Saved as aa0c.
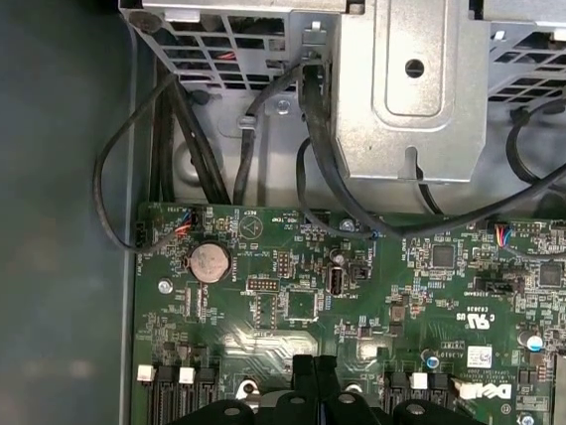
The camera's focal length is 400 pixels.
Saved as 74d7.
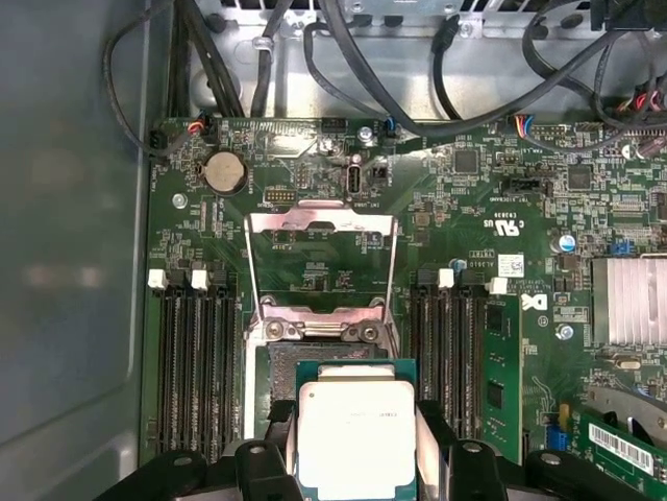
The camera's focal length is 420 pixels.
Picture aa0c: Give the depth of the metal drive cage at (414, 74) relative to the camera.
12.6 cm

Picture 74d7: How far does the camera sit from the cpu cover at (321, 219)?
20.1 cm

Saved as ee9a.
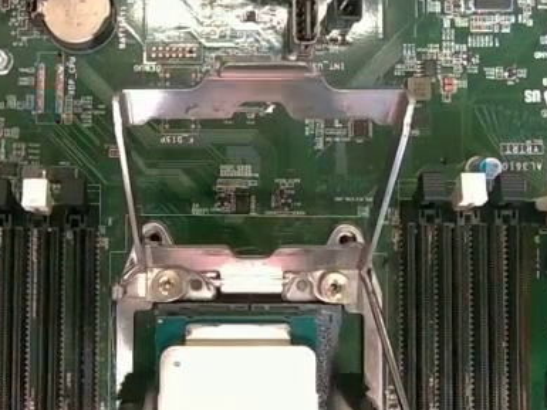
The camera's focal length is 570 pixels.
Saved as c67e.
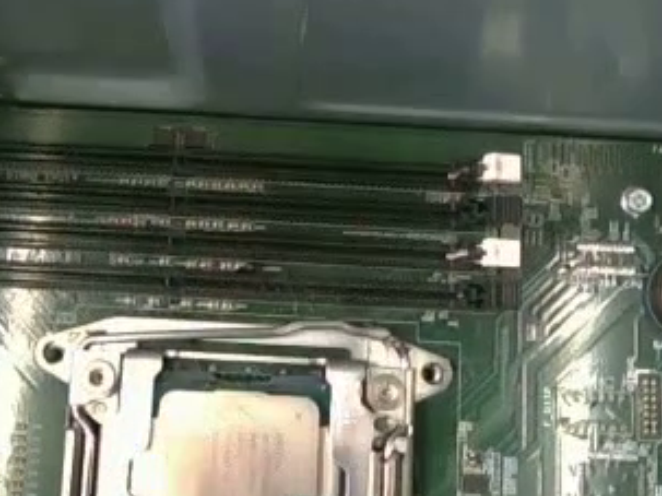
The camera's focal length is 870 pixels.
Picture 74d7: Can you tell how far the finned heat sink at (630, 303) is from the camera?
19.1 cm

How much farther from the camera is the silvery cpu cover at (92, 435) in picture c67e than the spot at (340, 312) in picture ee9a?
4.2 cm

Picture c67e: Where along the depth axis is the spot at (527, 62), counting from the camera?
18.4 cm

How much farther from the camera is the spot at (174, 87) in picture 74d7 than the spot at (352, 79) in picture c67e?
3.0 cm

